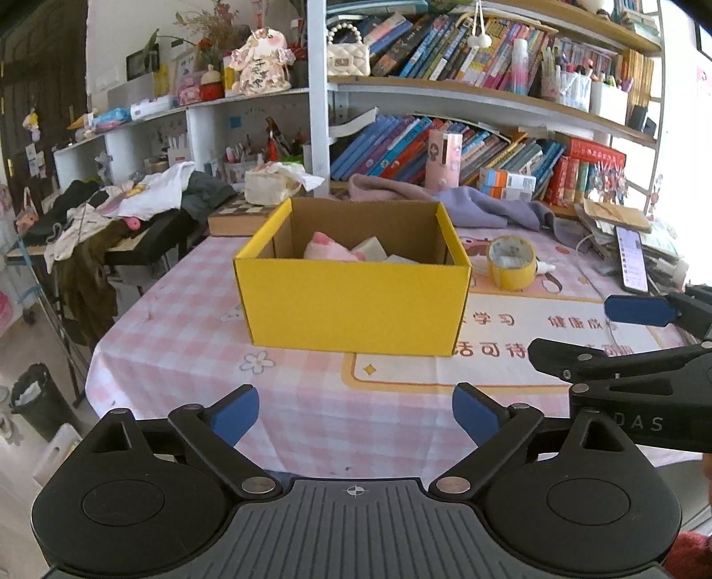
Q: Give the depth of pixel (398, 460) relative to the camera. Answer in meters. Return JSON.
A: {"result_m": 0.366}
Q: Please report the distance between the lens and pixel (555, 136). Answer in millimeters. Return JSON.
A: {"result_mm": 749}
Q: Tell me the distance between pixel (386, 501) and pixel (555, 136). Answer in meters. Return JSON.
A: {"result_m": 1.045}
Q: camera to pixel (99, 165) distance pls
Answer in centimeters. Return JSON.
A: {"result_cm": 89.9}
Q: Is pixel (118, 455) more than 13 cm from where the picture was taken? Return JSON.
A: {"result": false}
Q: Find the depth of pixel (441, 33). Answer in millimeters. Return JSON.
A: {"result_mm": 584}
